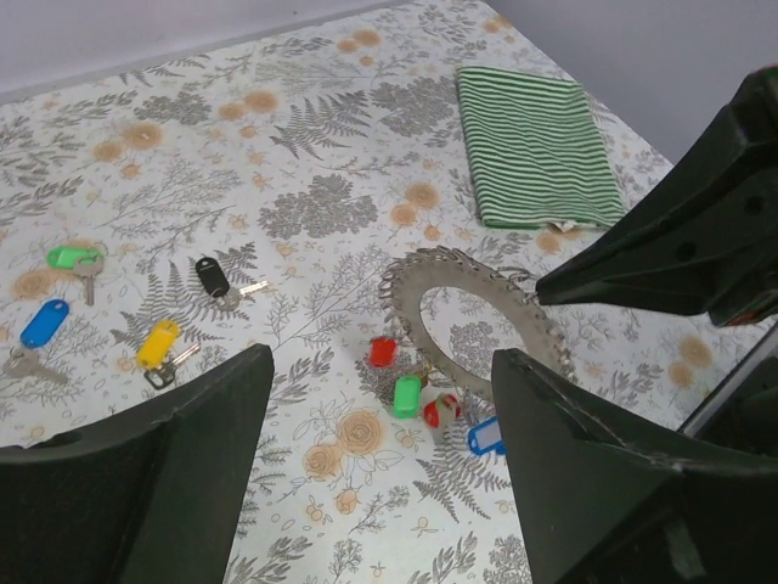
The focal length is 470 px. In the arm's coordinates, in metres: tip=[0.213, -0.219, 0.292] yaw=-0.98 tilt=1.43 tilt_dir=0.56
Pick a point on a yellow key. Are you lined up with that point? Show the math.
Yellow key: at (163, 335)
Spot straight below the gripper: (320, 496)
Gap right in the picture ~ -0.150 m
Gap up in the picture ~ 0.130 m
Picture right, in the arm's axes = (cos(yaw), sin(yaw)) = (cos(-0.98), sin(-0.98)) = (0.557, -0.830)
Picture up, in the arm's axes = (-sin(yaw), cos(yaw)) = (0.830, 0.557)
Move = gap right * picture right + gap up * picture up = -0.150 * (0.557, -0.830) + 0.130 * (0.830, 0.557) = (0.024, 0.197) m
New position = tip + move = (0.213, -0.219) + (0.024, 0.197) = (0.237, -0.022) m
Length of the move = sqrt(0.024**2 + 0.197**2) = 0.198 m
Lined up (within 0.02 m)? 0.198 >= 0.02, so no
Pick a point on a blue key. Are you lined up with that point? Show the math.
Blue key: at (52, 313)
Spot straight below the gripper: (320, 496)
Gap right in the picture ~ -0.247 m
Gap up in the picture ~ 0.142 m
Picture right, in the arm's axes = (cos(yaw), sin(yaw)) = (cos(-0.98), sin(-0.98)) = (0.557, -0.830)
Picture up, in the arm's axes = (-sin(yaw), cos(yaw)) = (0.830, 0.557)
Move = gap right * picture right + gap up * picture up = -0.247 * (0.557, -0.830) + 0.142 * (0.830, 0.557) = (-0.020, 0.284) m
New position = tip + move = (0.213, -0.219) + (-0.020, 0.284) = (0.193, 0.065) m
Length of the move = sqrt((-0.020)**2 + 0.284**2) = 0.285 m
Lined up (within 0.02 m)? 0.285 >= 0.02, so no
